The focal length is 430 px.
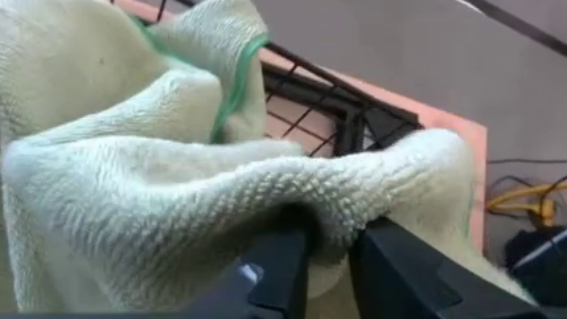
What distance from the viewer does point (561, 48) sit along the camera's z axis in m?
1.928

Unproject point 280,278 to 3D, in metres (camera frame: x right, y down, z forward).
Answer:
(0.000, 0.019, 0.068)

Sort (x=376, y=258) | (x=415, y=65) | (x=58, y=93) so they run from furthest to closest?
1. (x=415, y=65)
2. (x=58, y=93)
3. (x=376, y=258)

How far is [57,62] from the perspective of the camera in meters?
0.189

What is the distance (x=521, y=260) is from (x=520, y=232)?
0.151 metres

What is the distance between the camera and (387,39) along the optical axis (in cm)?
154.9

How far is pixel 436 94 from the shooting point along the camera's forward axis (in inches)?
62.29

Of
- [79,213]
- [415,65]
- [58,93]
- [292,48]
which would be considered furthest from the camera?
[415,65]

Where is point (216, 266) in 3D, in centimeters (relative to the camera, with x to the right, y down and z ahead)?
(-1.7, 2.7, 10.8)

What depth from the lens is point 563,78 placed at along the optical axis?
1889 mm

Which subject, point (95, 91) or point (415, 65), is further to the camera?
point (415, 65)

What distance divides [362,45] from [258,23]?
1347 millimetres

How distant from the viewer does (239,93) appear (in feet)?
0.713

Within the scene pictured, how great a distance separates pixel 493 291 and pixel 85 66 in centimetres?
19.2

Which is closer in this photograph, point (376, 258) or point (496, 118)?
point (376, 258)

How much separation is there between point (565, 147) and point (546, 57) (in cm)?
41.5

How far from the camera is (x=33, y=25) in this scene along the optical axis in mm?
184

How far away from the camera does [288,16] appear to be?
1.407m

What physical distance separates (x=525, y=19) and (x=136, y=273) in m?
2.193

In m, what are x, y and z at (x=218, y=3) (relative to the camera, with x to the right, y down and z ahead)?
(-0.034, -0.082, 0.226)

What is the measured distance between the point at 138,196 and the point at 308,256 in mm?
49

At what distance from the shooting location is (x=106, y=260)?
0.108m

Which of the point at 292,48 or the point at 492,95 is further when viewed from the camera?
the point at 492,95
